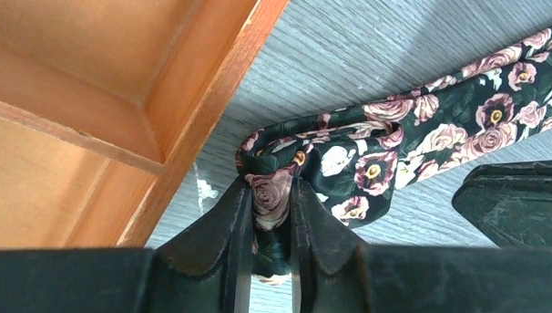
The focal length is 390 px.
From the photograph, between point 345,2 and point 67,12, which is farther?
point 345,2

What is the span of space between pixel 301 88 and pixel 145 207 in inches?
3.30

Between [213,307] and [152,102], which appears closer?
[213,307]

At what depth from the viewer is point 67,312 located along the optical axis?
0.03 m

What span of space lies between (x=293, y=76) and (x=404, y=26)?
55 millimetres

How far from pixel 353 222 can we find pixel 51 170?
114 millimetres

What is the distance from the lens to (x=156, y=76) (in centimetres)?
12.8

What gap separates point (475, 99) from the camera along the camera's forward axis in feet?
0.62

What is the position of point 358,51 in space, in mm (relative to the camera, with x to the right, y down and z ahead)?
(34, -43, 161)

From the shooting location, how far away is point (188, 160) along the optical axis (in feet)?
0.32

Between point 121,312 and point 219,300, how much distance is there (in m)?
0.03

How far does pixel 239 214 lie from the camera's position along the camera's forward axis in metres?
0.11

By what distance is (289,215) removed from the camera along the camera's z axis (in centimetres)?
13.7

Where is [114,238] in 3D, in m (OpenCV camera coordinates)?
(-0.042, 0.021, 0.102)

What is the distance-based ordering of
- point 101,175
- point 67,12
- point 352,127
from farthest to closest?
point 352,127, point 101,175, point 67,12

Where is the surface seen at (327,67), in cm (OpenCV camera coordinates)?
(2.1, -3.6, 15.9)

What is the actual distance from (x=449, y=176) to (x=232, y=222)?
0.16 meters

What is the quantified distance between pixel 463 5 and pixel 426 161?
74 millimetres

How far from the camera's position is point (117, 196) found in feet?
0.37

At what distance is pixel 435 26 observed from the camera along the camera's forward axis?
0.17 m

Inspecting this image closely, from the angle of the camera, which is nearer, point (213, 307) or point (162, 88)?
point (213, 307)

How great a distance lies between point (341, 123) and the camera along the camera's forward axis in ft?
0.54

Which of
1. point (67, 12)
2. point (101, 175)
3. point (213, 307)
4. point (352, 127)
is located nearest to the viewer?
point (213, 307)
